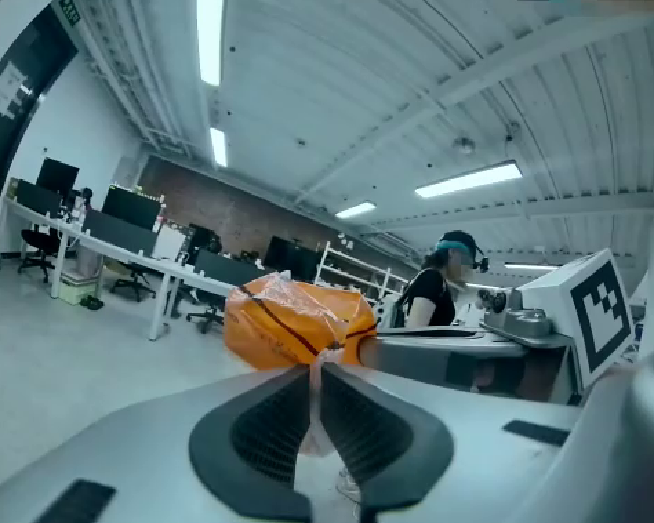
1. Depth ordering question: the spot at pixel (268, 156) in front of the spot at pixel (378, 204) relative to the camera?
Yes.
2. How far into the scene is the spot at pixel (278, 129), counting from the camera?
260 centimetres.
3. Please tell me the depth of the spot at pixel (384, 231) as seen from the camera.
Estimated at 482 centimetres.
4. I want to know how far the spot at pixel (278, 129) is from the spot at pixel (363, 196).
Looks like 206 centimetres.
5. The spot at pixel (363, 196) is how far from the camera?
Roughly 398 centimetres.
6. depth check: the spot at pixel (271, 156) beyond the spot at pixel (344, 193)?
No.
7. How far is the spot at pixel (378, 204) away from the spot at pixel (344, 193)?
That's roughly 74 centimetres.
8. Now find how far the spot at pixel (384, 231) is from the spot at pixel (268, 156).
About 302 centimetres.
